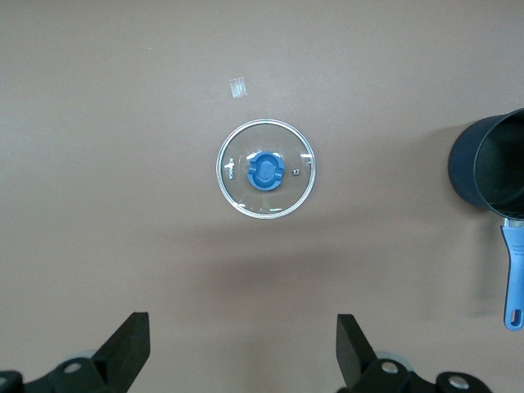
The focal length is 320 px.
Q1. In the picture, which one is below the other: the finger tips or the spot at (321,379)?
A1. the spot at (321,379)

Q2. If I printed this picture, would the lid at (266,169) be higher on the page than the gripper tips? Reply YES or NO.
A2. YES

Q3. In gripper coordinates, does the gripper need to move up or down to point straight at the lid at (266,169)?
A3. up

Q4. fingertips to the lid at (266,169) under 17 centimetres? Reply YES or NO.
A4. NO

